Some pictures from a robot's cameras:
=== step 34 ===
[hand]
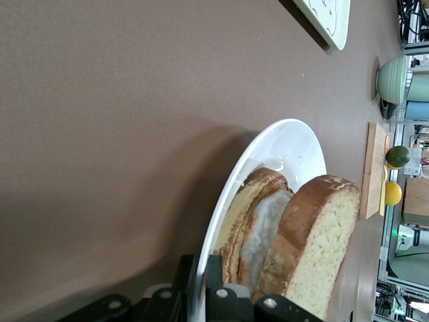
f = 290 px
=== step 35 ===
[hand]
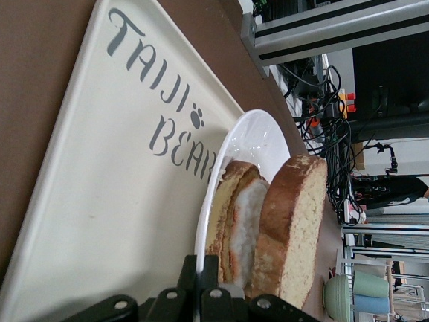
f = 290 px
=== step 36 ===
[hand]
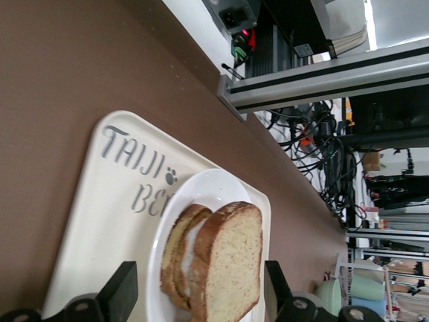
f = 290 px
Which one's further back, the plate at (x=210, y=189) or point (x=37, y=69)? the plate at (x=210, y=189)
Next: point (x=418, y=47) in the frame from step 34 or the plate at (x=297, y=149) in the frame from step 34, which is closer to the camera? the plate at (x=297, y=149) in the frame from step 34
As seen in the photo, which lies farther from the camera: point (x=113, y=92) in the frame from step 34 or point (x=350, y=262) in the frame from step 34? point (x=350, y=262) in the frame from step 34
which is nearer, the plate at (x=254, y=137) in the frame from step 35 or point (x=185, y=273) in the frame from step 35 point (x=185, y=273) in the frame from step 35
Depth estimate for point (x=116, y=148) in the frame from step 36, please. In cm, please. 26.3 cm
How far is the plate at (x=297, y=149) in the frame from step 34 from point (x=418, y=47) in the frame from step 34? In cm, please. 130.4 cm
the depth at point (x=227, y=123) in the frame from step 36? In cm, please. 44.6 cm
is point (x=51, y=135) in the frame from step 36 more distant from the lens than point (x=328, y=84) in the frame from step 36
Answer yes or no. no
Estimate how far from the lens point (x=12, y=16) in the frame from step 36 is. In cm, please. 19.9 cm
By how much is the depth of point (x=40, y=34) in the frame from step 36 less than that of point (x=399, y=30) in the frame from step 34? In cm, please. 83.2 cm
